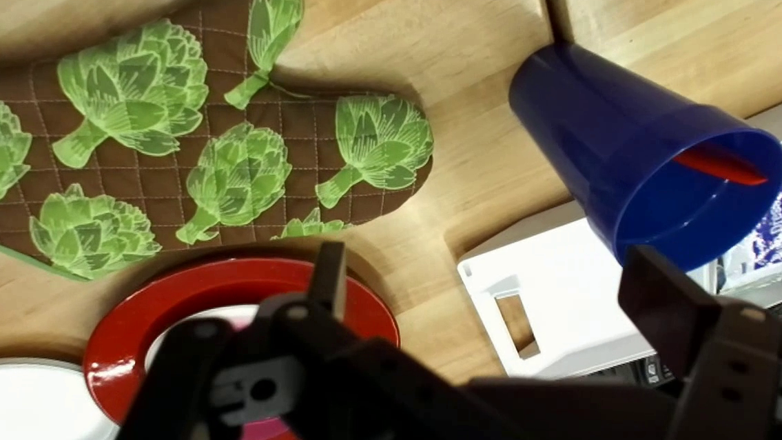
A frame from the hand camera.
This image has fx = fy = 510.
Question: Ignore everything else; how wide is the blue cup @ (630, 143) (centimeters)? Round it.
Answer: Side to side, the width of the blue cup @ (630, 143) is about 8 cm.

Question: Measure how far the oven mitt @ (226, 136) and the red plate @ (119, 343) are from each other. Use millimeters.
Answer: The Euclidean distance from the oven mitt @ (226, 136) to the red plate @ (119, 343) measures 204 mm.

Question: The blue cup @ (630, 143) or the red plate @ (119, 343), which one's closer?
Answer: Checking the red plate @ (119, 343) against the blue cup @ (630, 143), the one with less depth is the blue cup.

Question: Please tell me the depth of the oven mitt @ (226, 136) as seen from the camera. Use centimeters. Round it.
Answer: The depth of the oven mitt @ (226, 136) is 30 cm.

